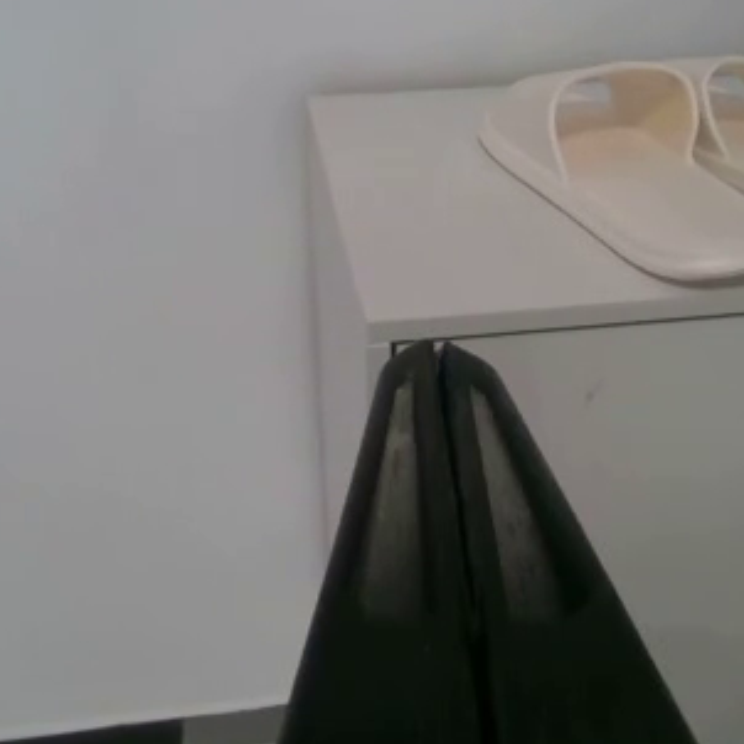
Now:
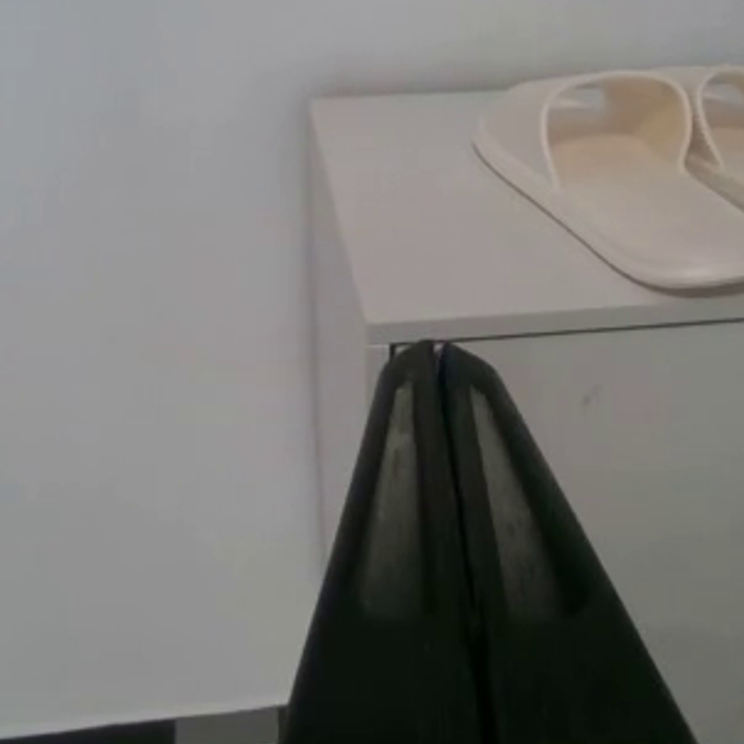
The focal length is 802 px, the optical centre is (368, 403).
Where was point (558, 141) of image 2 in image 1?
[565, 135]
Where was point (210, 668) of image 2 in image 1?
[217, 668]
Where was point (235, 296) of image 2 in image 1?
[238, 295]
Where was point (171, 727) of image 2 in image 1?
[178, 727]
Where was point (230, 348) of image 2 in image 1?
[234, 347]
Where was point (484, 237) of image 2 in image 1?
[489, 232]
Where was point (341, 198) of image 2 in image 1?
[345, 194]
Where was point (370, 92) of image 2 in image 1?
[372, 88]
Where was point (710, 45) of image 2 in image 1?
[714, 37]
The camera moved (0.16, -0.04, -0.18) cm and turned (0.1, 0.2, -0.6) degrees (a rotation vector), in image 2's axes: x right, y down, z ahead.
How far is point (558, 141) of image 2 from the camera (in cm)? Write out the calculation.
Same point in image 1: (565, 135)
Lens distortion: small
With the camera's turn undone = (565, 135) rotated by (-0.1, -0.2, 0.6) degrees = (565, 139)
Shift in x = 565 - 558 = 7 px, too small to triangulate
Depth by eye ≈ 33.2 cm
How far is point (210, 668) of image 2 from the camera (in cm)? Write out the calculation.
Same point in image 1: (217, 668)
Lens distortion: small
With the camera's turn undone = (217, 668) rotated by (-0.1, -0.2, 0.6) degrees = (211, 668)
Shift in x = 211 - 210 = 1 px, too small to triangulate
Depth by eye ≈ 73.5 cm
